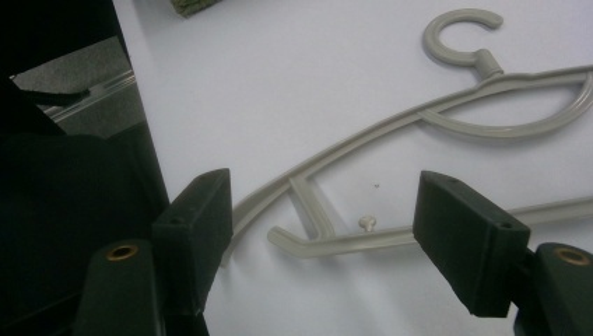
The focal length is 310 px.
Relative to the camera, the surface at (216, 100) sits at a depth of 0.269 meters.
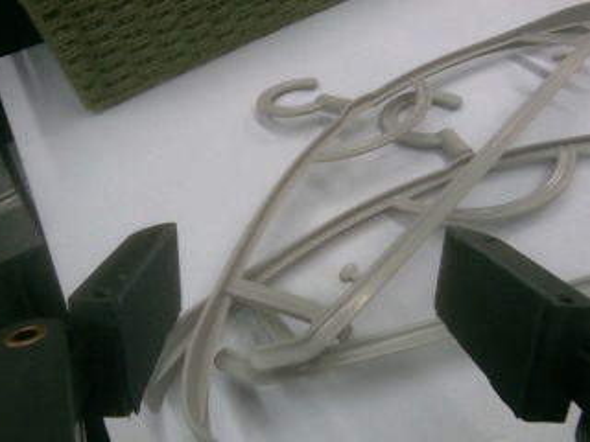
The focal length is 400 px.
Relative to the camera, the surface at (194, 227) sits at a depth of 0.258 meters.
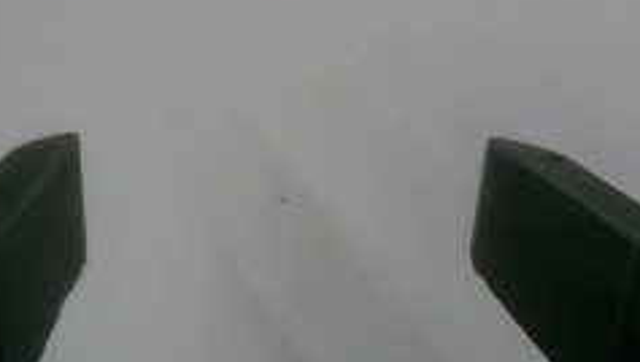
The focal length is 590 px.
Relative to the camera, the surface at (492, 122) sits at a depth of 0.228 meters.
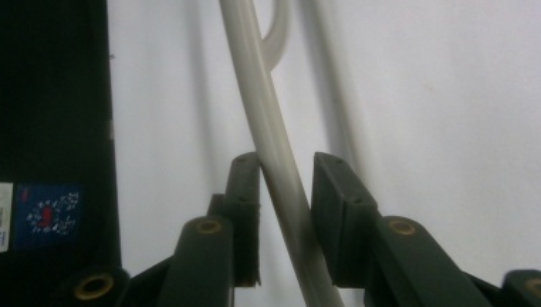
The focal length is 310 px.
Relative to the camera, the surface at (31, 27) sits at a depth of 0.237 meters.
